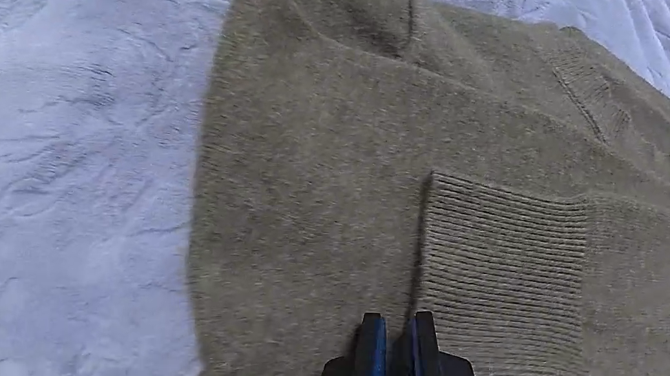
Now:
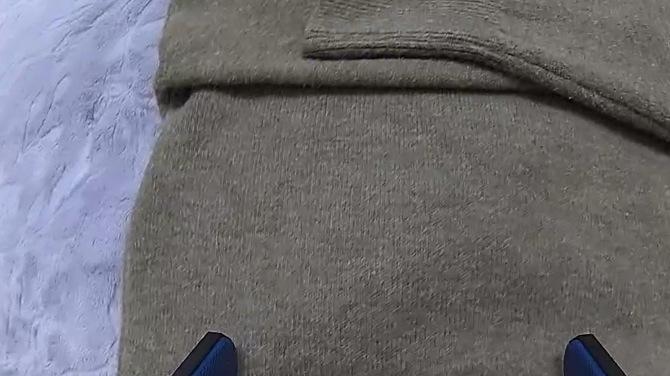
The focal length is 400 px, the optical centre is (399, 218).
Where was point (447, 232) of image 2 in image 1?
out of view
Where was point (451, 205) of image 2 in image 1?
out of view
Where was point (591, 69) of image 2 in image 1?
out of view
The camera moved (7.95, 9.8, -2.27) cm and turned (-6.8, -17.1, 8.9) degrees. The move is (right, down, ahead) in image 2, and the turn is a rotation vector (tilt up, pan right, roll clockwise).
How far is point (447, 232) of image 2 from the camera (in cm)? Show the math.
Match in image 1: out of view, so can't triangulate
Depth: about 12.5 cm
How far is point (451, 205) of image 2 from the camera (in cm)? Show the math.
Match in image 1: out of view, so can't triangulate
Depth: about 12.7 cm
